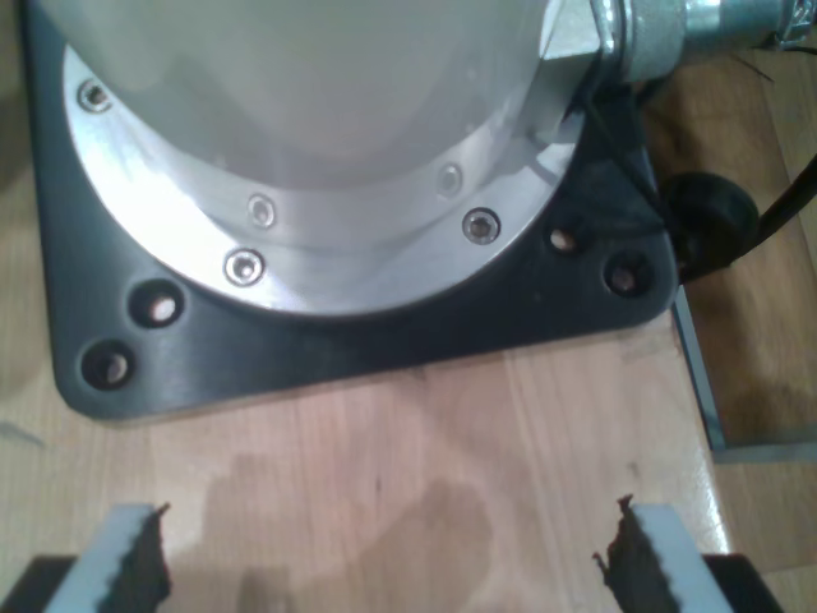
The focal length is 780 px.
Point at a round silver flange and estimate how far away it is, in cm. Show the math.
Location: (361, 249)
Opposite edges: (83, 168), (529, 226)
Size in the image = √((529 − 83)² + (226 − 168)²) = 450 px
Actual size ≈ 10.1 cm
Depth = focal length × actual size / size in the image = 780 × 10.1 / 450 = 17.5 cm
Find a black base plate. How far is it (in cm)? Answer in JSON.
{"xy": [225, 350], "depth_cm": 17.9}
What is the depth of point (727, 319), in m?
0.944
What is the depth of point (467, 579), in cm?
17.7
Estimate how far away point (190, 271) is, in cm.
17.2
